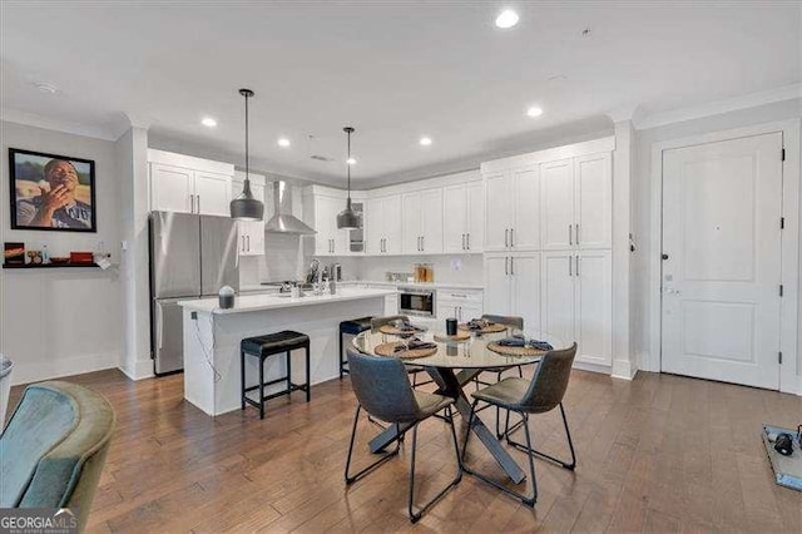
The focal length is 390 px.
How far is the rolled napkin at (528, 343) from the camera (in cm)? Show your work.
Edge pixels: (497, 341), (552, 347)
Real size ≈ 34.3 cm
Size in pixels = √((552 - 497)² + (347 - 341)²) = 55 px
Distance = focal length · real size / size in pixels = 390 · 34.3 / 55 = 243.2 cm
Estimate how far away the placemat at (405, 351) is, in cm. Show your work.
Edge pixels: (374, 349), (436, 351)
Real size ≈ 36.5 cm
Size in pixels = √((436 - 374)² + (351 - 349)²) = 62 px
Distance = focal length · real size / size in pixels = 390 · 36.5 / 62 = 229.6 cm
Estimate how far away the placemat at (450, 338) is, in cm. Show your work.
Edge pixels: (433, 337), (471, 336)
Real size ≈ 26.2 cm
Size in pixels = √((471 - 433)² + (337 - 336)²) = 38 px
Distance = focal length · real size / size in pixels = 390 · 26.2 / 38 = 268.9 cm
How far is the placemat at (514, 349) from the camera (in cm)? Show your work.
Edge pixels: (487, 345), (548, 351)
Real size ≈ 35.3 cm
Size in pixels = √((548 - 487)² + (351 - 345)²) = 61 px
Distance = focal length · real size / size in pixels = 390 · 35.3 / 61 = 225.7 cm
